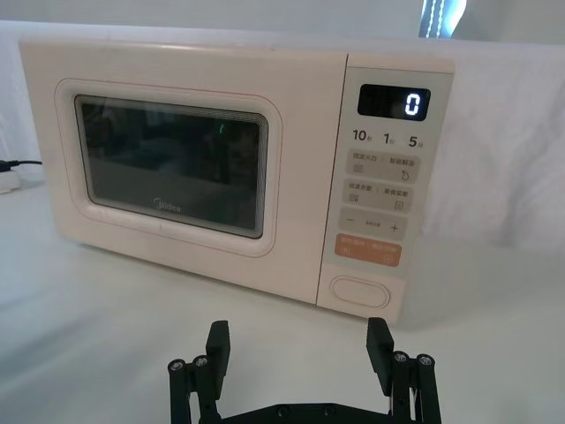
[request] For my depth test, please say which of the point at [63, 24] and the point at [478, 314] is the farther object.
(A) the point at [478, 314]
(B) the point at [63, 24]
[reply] (B)
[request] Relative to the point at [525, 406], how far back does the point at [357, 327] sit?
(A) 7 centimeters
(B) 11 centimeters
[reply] (A)
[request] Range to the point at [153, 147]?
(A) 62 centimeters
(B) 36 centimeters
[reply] (B)
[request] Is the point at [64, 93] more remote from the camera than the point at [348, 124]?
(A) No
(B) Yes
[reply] (B)
